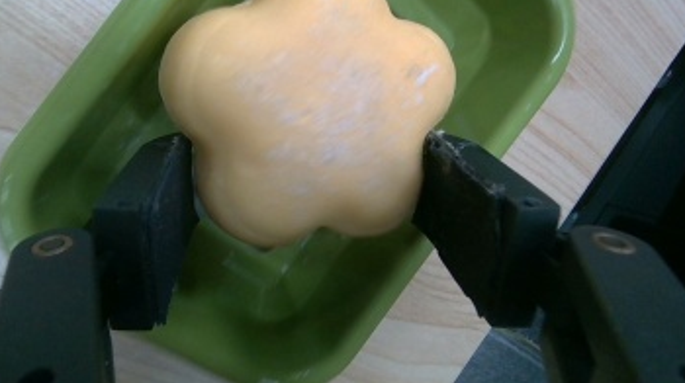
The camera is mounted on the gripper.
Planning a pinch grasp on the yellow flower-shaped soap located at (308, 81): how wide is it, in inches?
2.0 in
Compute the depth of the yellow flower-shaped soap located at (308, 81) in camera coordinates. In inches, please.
2.8 in
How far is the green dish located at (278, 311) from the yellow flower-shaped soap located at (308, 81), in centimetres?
8.4 cm
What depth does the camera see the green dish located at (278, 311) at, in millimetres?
129 mm
